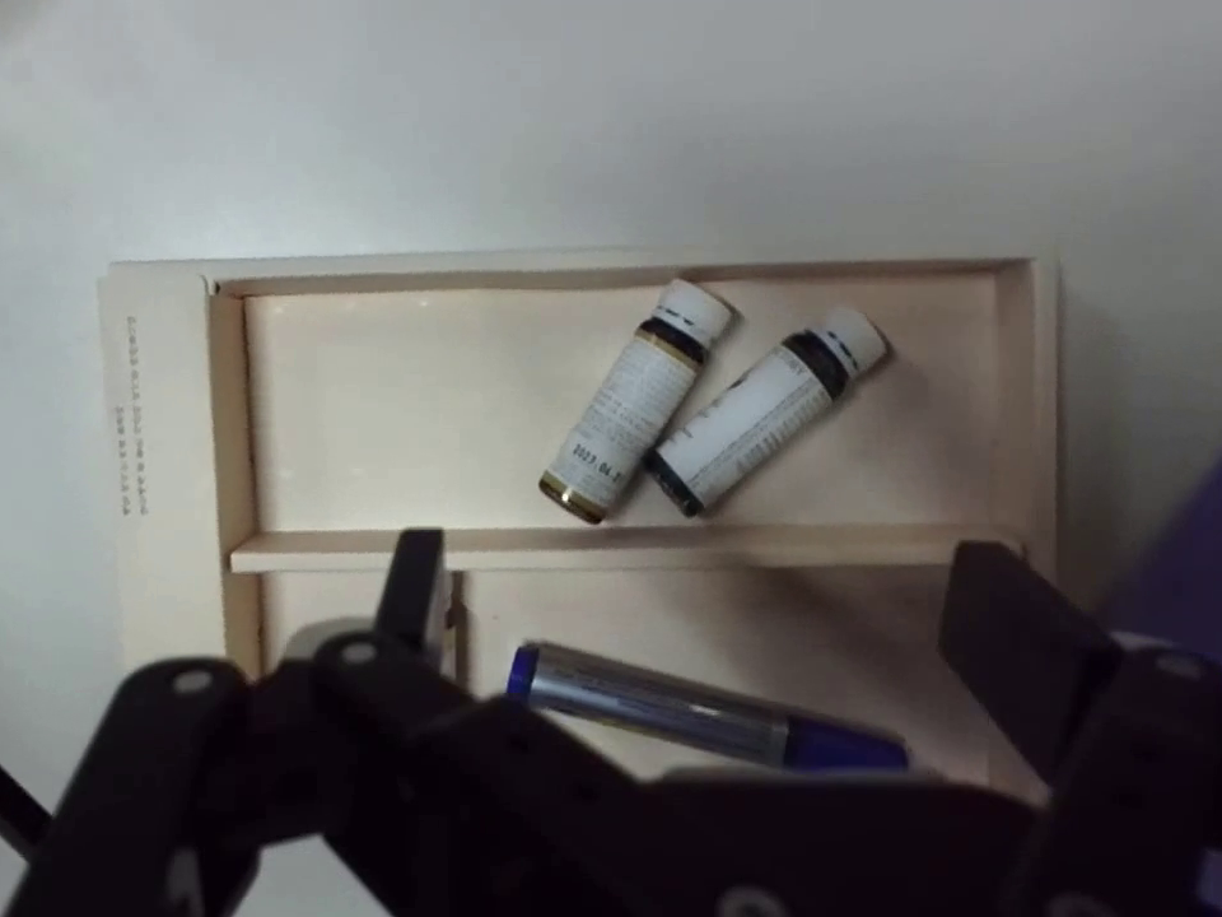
Tip to tip, the small bottle seen at (648, 383) measures about 7.7 centimetres.
Relative to the camera, the small bottle seen at (648, 383) sits at a depth of 28.0 centimetres.
The width across the small bottle seen at (648, 383) works out to 2.3 centimetres.
